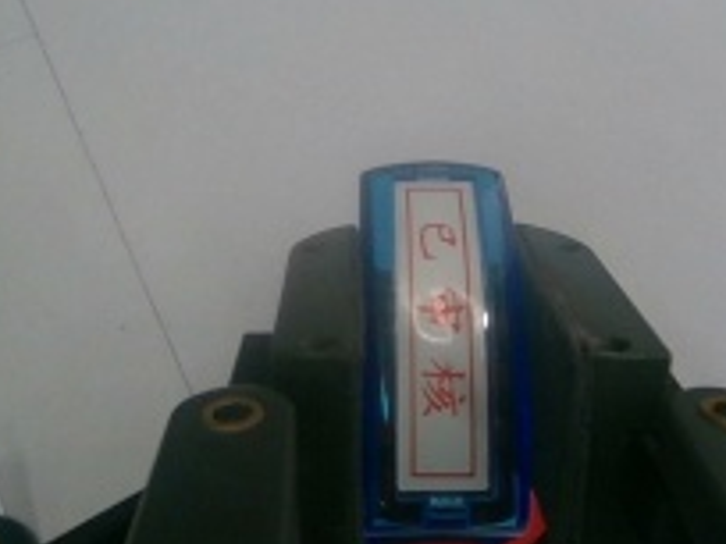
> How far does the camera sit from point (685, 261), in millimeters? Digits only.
180
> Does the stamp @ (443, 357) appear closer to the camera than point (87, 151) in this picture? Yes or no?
Yes
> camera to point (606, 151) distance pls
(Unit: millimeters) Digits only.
193
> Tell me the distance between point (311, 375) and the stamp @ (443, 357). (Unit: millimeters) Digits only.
21
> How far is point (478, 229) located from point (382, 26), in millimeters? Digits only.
129
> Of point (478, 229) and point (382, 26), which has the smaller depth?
point (478, 229)
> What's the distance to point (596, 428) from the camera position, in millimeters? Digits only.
76
